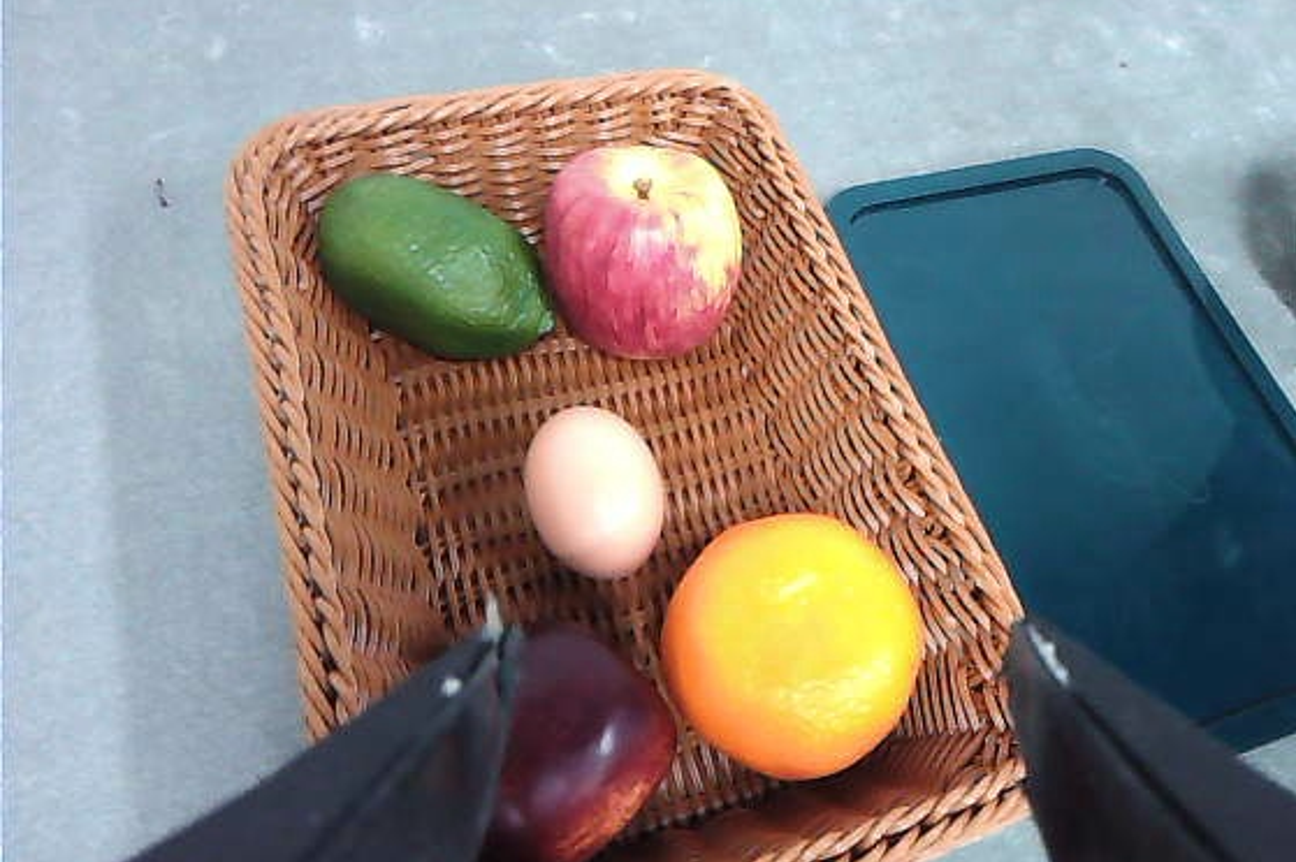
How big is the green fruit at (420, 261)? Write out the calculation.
True span: about 8.4 cm
Edge pixels: (323, 213), (551, 327)
Apparent span = sqrt((551 - 323)^2 + (327 - 213)^2) = 255 px
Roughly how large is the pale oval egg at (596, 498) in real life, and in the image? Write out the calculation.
True span: about 5.9 cm
Edge pixels: (567, 408), (622, 575)
Apparent span = sqrt((622 - 567)^2 + (575 - 408)^2) = 176 px
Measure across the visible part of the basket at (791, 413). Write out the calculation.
True span: about 19.8 cm
Edge pixels: (286, 564), (946, 463)
Apparent span = sqrt((946 - 286)^2 + (564 - 463)^2) = 668 px
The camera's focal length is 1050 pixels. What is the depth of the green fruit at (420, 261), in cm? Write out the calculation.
Distance from the camera = focal length * true span / apparent span = 1050 * 8.4 / 255 = 34.6 cm
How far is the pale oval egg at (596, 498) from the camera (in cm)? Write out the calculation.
Distance from the camera = focal length * true span / apparent span = 1050 * 5.9 / 176 = 35.2 cm
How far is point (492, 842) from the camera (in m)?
0.268
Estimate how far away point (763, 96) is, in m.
0.508
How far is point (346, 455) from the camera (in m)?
0.330
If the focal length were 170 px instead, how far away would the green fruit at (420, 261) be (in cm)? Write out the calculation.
Distance from the camera = focal length * true span / apparent span = 170 * 8.4 / 255 = 5.6 cm
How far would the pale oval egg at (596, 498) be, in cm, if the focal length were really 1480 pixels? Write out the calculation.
Distance from the camera = focal length * true span / apparent span = 1480 * 5.9 / 176 = 49.6 cm
